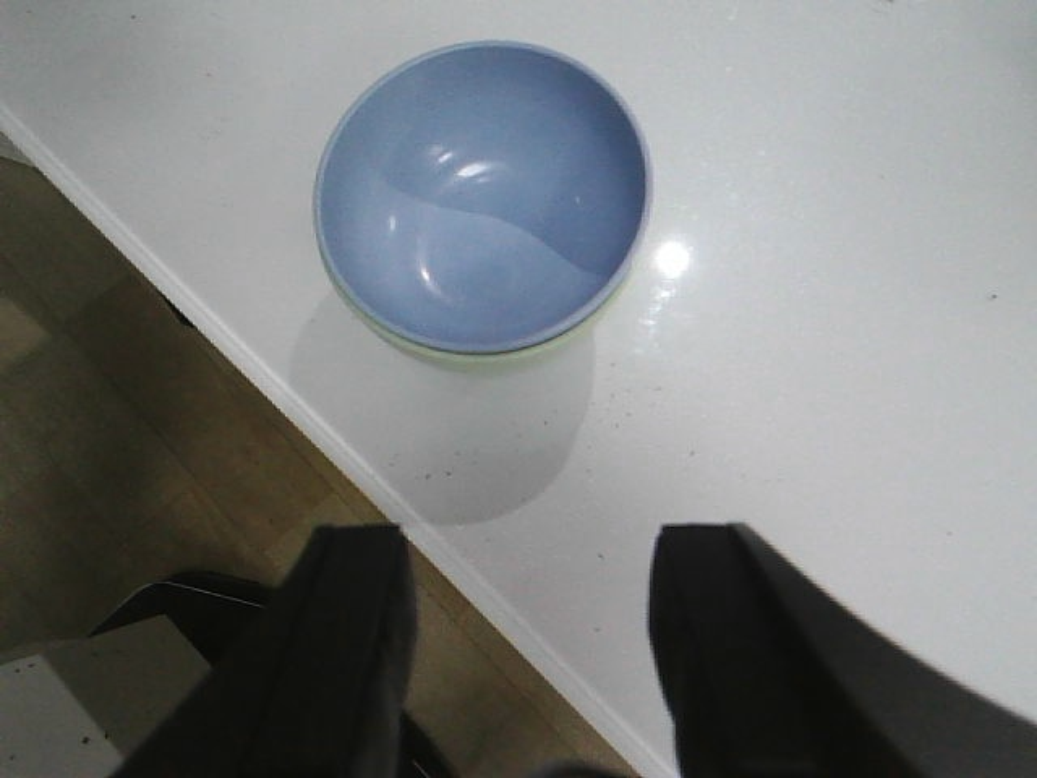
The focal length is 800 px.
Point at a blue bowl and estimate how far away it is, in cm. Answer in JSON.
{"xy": [480, 198], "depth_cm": 37.1}
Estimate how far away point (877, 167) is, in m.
0.409
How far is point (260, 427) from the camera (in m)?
1.167
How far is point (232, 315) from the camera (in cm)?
37.1
